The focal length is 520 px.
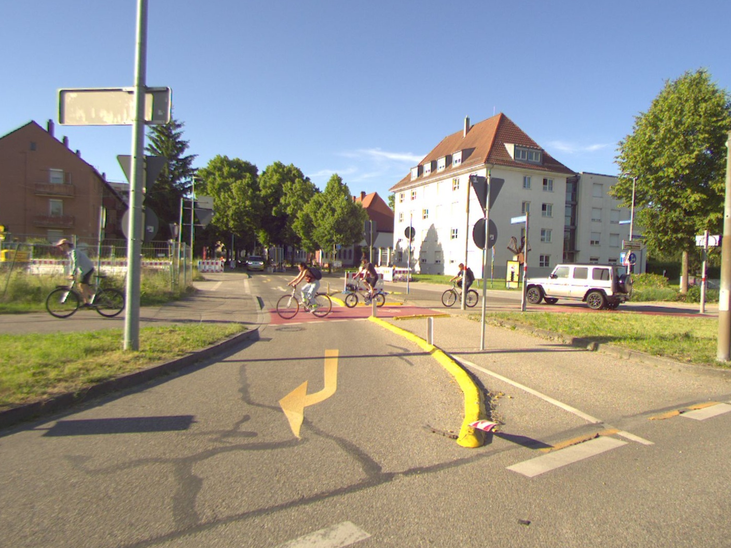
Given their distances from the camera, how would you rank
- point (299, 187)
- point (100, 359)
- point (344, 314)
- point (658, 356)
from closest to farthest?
1. point (100, 359)
2. point (658, 356)
3. point (344, 314)
4. point (299, 187)

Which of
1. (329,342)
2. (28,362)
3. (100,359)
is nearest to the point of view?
(28,362)

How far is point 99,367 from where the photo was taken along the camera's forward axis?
6.83m

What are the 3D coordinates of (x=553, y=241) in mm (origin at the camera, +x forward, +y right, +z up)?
(55676, 20700, 3401)

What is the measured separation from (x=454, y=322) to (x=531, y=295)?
11.1m

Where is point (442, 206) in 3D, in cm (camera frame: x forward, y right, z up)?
(6147, 929, 784)

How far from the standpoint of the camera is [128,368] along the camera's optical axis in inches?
272

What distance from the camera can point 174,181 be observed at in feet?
203

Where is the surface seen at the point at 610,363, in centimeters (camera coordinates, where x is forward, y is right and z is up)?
(826, 401, -141)

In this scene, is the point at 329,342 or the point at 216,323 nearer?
the point at 329,342

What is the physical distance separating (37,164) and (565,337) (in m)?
52.7

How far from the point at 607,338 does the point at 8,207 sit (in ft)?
177

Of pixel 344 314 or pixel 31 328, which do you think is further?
pixel 344 314

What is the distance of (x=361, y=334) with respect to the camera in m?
11.6

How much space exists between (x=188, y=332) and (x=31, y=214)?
47938mm

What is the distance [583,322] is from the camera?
41.6 feet

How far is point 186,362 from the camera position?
793cm

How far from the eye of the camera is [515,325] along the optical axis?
12861 millimetres

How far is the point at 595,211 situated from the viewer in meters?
57.8

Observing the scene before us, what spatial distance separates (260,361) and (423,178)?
5840 cm

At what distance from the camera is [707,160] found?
93.6ft

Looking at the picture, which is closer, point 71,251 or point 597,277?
point 71,251

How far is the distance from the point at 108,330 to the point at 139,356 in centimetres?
277
